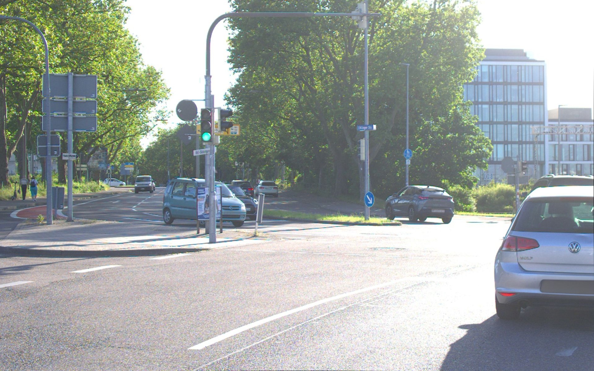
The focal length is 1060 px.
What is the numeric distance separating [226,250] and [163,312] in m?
10.1

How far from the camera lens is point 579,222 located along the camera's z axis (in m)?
10.2

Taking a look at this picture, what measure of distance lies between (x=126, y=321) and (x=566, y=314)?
4477 millimetres

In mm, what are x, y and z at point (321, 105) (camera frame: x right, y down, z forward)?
(1981, -5658, 78934)

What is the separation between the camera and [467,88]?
68.2 meters

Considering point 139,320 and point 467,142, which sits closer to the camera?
point 139,320

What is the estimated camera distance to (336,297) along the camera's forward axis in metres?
13.2

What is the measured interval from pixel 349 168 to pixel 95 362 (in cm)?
7084

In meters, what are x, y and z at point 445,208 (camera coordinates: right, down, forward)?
(6.49, 1.13, 45.56)

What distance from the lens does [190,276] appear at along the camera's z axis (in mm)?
16038

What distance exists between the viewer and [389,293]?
13733mm

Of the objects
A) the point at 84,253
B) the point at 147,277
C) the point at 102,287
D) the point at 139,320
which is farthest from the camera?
the point at 84,253

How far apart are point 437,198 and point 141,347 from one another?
37336mm

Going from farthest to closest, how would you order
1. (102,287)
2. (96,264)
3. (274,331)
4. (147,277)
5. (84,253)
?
(84,253)
(96,264)
(147,277)
(102,287)
(274,331)

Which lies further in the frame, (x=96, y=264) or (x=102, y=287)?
(x=96, y=264)

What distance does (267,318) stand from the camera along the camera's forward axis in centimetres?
1112

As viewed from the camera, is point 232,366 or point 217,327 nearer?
point 232,366

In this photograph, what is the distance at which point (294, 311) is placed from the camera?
38.8 feet

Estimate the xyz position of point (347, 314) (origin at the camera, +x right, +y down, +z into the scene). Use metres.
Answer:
(0.58, 1.45, 11.60)

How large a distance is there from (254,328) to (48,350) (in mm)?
2168

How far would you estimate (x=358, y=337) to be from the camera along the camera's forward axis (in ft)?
32.9

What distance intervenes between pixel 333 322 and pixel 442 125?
6081cm

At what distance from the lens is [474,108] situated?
227 ft
